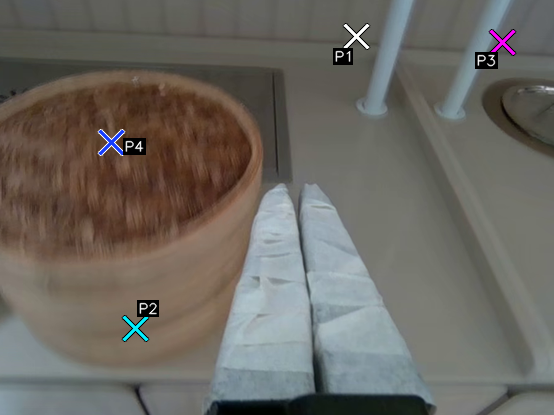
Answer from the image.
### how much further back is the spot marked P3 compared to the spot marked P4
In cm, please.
around 53.9 cm

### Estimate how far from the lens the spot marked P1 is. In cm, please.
around 87.9 cm

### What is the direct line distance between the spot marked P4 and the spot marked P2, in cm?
around 16.7 cm

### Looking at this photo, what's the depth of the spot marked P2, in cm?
around 32.7 cm

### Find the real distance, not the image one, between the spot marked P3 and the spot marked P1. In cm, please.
around 32.8 cm

